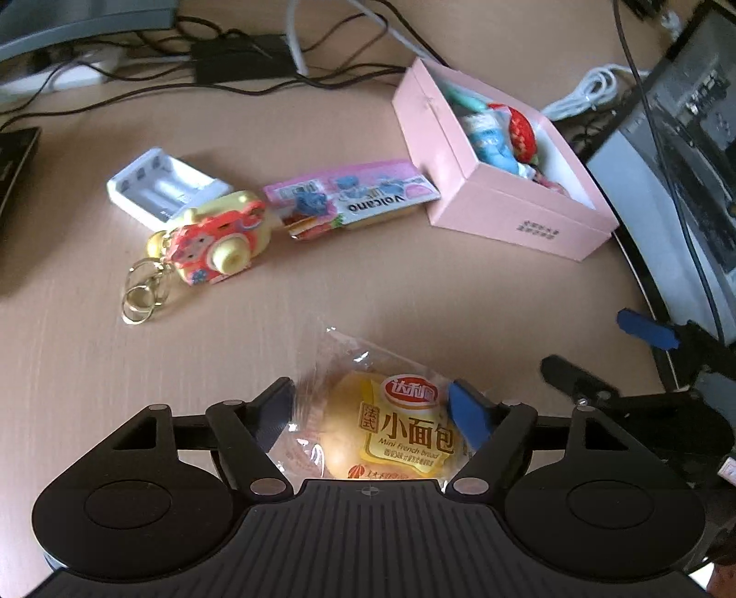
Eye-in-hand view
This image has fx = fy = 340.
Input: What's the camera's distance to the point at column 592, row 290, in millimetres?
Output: about 310 millimetres
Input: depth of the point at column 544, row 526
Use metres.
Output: about 0.046 metres
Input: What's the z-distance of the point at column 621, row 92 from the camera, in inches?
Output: about 13.5 inches
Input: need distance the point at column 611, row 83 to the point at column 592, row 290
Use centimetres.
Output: about 33.5 centimetres
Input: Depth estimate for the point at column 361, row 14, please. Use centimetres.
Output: about 27.4 centimetres
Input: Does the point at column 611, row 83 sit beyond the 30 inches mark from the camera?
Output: no
